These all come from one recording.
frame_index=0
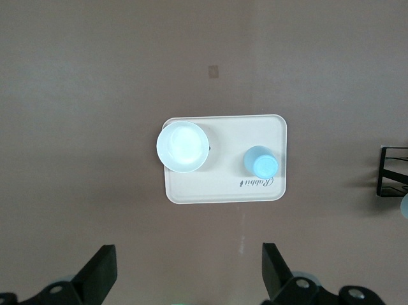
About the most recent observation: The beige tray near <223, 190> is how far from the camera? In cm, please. The camera is 63.4 centimetres from the beige tray near <223, 190>.
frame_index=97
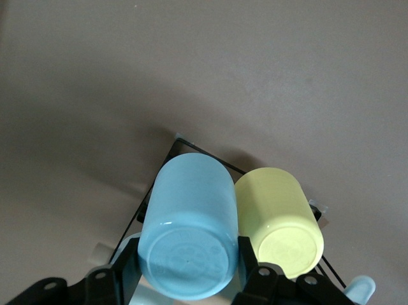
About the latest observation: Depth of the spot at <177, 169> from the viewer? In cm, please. That's 18.1 centimetres.
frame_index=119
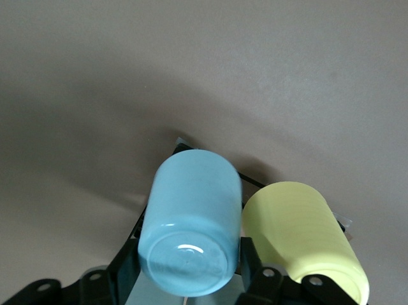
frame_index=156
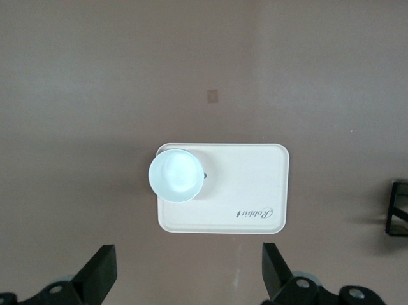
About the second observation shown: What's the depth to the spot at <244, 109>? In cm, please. 31.8 centimetres.
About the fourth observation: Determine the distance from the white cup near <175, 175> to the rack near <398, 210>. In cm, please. It comes to 50.8 centimetres.
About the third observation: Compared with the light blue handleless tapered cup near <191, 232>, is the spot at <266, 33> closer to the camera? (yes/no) No.
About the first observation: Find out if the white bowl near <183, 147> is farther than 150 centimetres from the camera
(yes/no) No.
